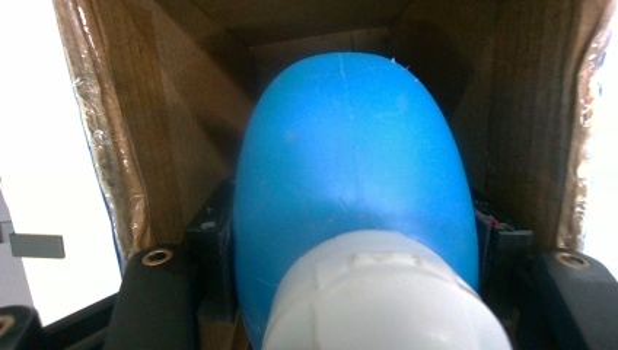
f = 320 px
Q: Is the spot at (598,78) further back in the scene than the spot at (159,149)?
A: no
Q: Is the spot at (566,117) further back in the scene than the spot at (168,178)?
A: no
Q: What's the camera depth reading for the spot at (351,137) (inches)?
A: 2.8 inches or so.
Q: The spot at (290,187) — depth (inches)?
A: The camera is 2.9 inches from the spot at (290,187).
